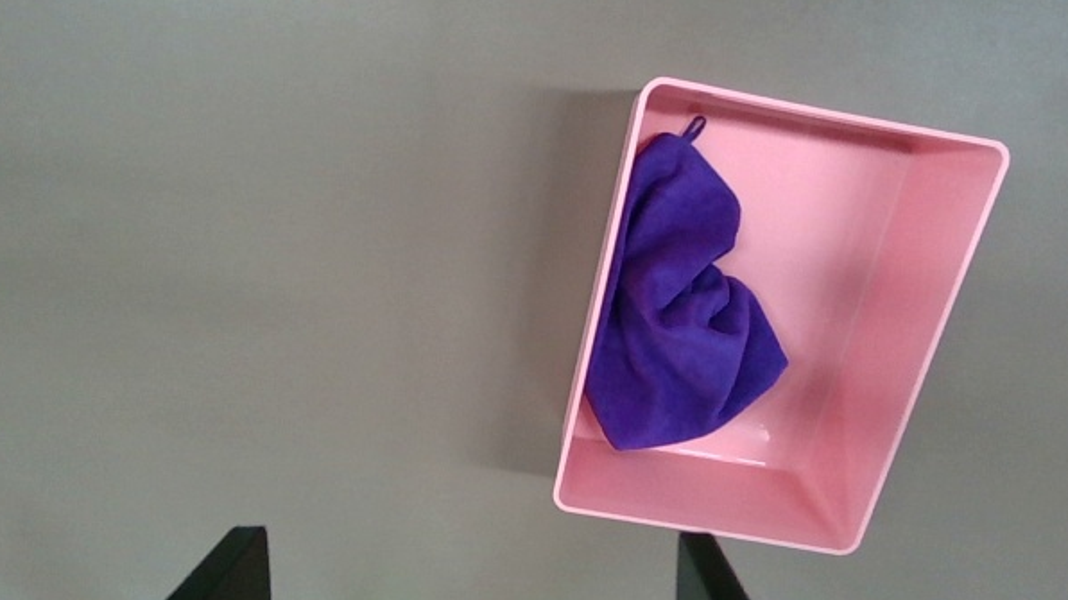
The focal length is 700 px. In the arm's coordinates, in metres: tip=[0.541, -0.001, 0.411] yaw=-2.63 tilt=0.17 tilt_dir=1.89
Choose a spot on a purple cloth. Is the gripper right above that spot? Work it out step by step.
Purple cloth: at (687, 351)
Spot straight below the gripper: (524, 221)
Error right in the image: about 0.126 m
Error up in the image: about -0.094 m
Image right, in the arm's axes = (cos(yaw), sin(yaw)) = (cos(-2.63), sin(-2.63)) = (-0.872, -0.490)
Image up, in the arm's axes = (-sin(yaw), cos(yaw)) = (0.490, -0.872)
Move = error right * image right + error up * image up = 0.126 * (-0.872, -0.490) + (-0.094) * (0.490, -0.872) = (-0.156, 0.020) m
Target = tip + move = (0.541, -0.001) + (-0.156, 0.020) = (0.385, 0.019) m
Distance to move = sqrt((-0.156)^2 + 0.020^2) = 0.157 m
Lined up (within 0.02 m)? 0.157 >= 0.02, so no
